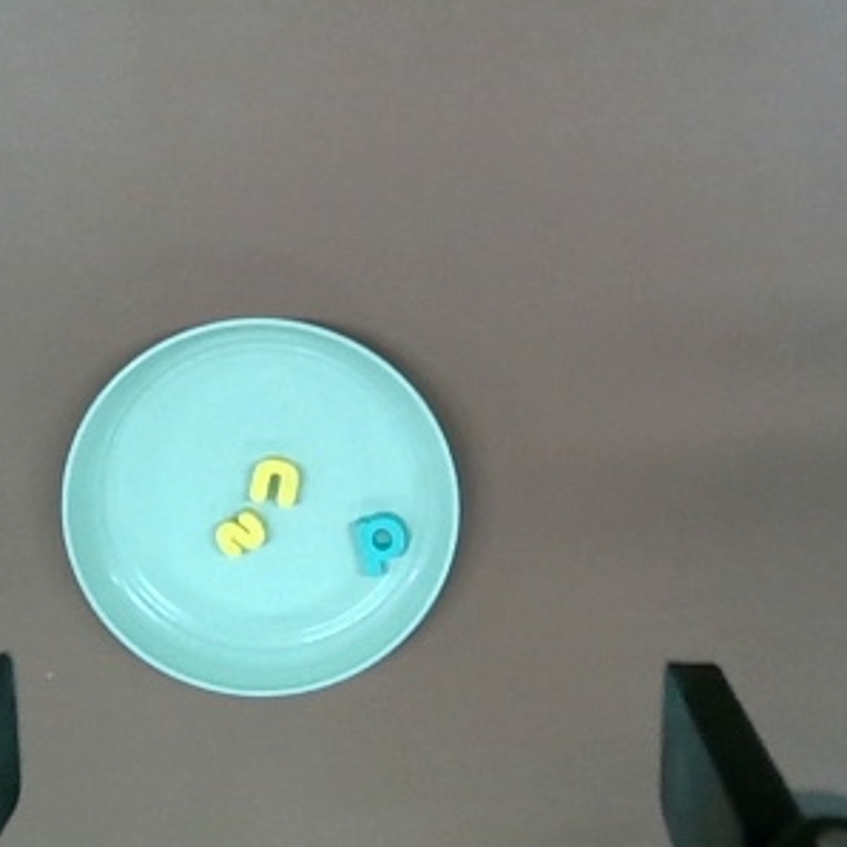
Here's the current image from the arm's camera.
Query: In the real world, how wide is the round mint-green plate, in inches?
Result: 7.8 inches
Query: How far does the round mint-green plate lie from the point of view of this shot, in inches?
Result: 22.7 inches
